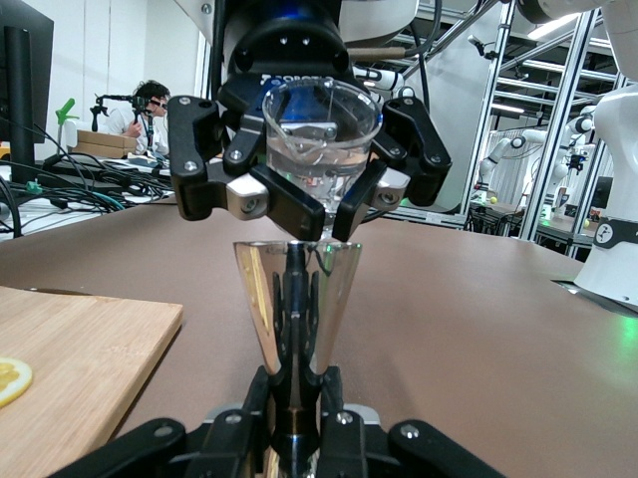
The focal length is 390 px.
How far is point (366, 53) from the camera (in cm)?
28.2
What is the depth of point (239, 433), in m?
0.11
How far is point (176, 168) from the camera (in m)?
0.17
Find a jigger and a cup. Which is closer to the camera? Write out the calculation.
Jigger: pixel (297, 283), depth ≈ 11.0 cm
Cup: pixel (322, 121), depth ≈ 17.0 cm
Depths: 11.0 < 17.0
Closer: jigger
